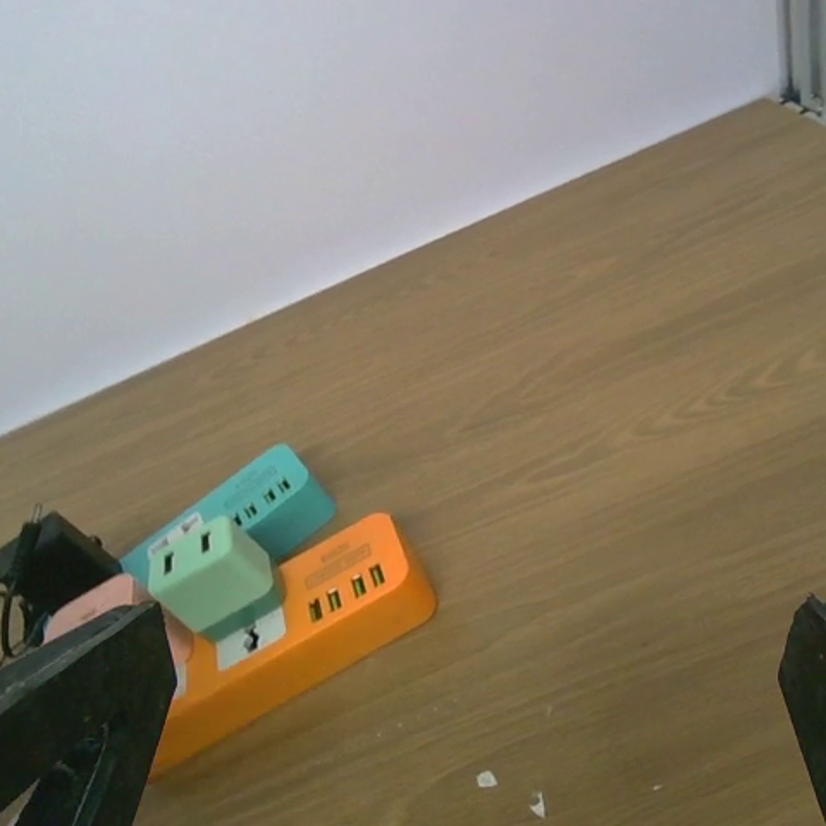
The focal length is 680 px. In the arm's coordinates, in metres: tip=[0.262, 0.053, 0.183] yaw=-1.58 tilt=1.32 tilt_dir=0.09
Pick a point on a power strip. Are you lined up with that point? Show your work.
Power strip: at (360, 592)
Spot straight below the gripper: below the image
Offset right in the image ~ -0.110 m
Offset up in the image ~ 0.123 m
Image right, in the arm's axes = (cos(yaw), sin(yaw)) = (cos(-1.58), sin(-1.58)) = (-0.009, -1.000)
Image up, in the arm's axes = (-sin(yaw), cos(yaw)) = (1.000, -0.009)
Move = offset right * image right + offset up * image up = -0.110 * (-0.009, -1.000) + 0.123 * (1.000, -0.009) = (0.124, 0.109) m
Target = tip + move = (0.262, 0.053) + (0.124, 0.109) = (0.386, 0.162) m
Length of the move = sqrt(0.124**2 + 0.109**2) = 0.165 m
Lined up (within 0.02 m)? 0.165 >= 0.02, so no
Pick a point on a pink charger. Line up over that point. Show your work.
Pink charger: at (119, 589)
Spot straight below the gripper: below the image
Offset right in the image ~ -0.211 m
Offset up in the image ~ 0.124 m
Image right, in the arm's axes = (cos(yaw), sin(yaw)) = (cos(-1.58), sin(-1.58)) = (-0.009, -1.000)
Image up, in the arm's axes = (-sin(yaw), cos(yaw)) = (1.000, -0.009)
Move = offset right * image right + offset up * image up = -0.211 * (-0.009, -1.000) + 0.124 * (1.000, -0.009) = (0.126, 0.210) m
Target = tip + move = (0.262, 0.053) + (0.126, 0.210) = (0.388, 0.263) m
Length of the move = sqrt(0.126**2 + 0.210**2) = 0.245 m
Already lined up (within 0.02 m)? 0.245 >= 0.02, so no
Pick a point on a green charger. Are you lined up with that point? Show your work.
Green charger: at (210, 577)
Spot straight below the gripper: below the image
Offset right in the image ~ -0.158 m
Offset up in the image ~ 0.116 m
Image right, in the arm's axes = (cos(yaw), sin(yaw)) = (cos(-1.58), sin(-1.58)) = (-0.009, -1.000)
Image up, in the arm's axes = (-sin(yaw), cos(yaw)) = (1.000, -0.009)
Move = offset right * image right + offset up * image up = -0.158 * (-0.009, -1.000) + 0.116 * (1.000, -0.009) = (0.117, 0.157) m
Target = tip + move = (0.262, 0.053) + (0.117, 0.157) = (0.379, 0.210) m
Length of the move = sqrt(0.117**2 + 0.157**2) = 0.196 m
Lined up (within 0.02 m)? 0.196 >= 0.02, so no
